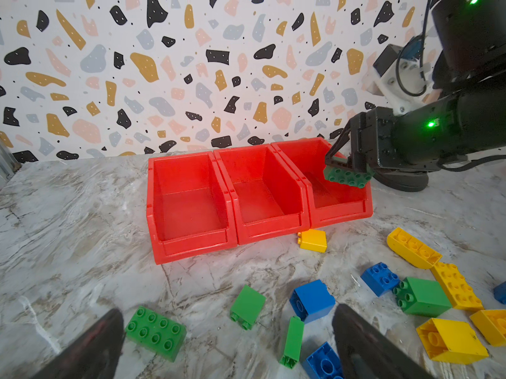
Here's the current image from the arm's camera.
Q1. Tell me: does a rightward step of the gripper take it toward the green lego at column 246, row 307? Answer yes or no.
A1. Yes.

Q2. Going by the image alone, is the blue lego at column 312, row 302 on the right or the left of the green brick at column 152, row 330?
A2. Right.

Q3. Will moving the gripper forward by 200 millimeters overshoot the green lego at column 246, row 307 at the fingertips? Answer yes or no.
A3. Yes.

